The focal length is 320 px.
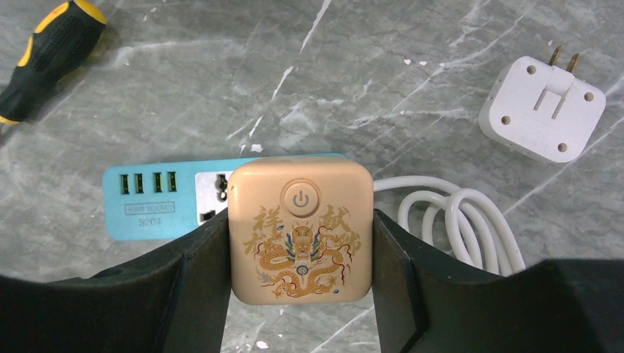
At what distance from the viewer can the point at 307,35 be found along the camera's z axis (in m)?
0.23

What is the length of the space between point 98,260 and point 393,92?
0.812 feet

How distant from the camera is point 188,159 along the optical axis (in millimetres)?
230

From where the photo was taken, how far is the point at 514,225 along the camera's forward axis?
22.0 cm

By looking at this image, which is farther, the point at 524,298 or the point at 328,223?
the point at 328,223

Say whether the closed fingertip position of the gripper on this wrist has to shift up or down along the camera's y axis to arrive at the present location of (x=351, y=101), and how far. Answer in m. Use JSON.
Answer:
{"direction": "up", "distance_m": 0.070}

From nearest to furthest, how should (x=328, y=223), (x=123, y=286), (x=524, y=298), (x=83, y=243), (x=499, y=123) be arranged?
(x=524, y=298) → (x=123, y=286) → (x=328, y=223) → (x=499, y=123) → (x=83, y=243)

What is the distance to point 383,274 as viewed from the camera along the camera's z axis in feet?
0.36

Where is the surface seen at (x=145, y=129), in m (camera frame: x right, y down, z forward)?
(-0.126, -0.034, 0.231)

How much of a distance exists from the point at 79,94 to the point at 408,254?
261mm

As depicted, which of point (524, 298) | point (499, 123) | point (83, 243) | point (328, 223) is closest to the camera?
point (524, 298)

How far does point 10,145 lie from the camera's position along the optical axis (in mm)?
237

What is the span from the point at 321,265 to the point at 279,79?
0.488 ft

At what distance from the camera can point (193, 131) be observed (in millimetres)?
230

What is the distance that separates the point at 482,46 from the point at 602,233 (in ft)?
0.50

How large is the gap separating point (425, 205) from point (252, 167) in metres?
0.15

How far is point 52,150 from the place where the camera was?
0.23m

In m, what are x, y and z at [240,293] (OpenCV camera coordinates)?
(-0.030, 0.046, 0.123)

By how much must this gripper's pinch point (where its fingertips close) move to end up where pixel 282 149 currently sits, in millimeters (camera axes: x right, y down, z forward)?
(-19, -37, 78)

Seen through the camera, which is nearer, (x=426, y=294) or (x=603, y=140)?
(x=426, y=294)

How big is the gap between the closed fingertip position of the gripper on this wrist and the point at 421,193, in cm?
10.6

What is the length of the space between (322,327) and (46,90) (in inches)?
10.19

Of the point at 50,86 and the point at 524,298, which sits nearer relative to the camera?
the point at 524,298

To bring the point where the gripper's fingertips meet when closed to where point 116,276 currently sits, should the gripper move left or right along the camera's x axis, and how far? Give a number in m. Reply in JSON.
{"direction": "left", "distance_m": 0.039}

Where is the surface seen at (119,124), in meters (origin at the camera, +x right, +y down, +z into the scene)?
(-0.145, -0.037, 0.232)

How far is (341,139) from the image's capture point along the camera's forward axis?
22.5 centimetres

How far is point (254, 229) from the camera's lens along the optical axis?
0.12 metres
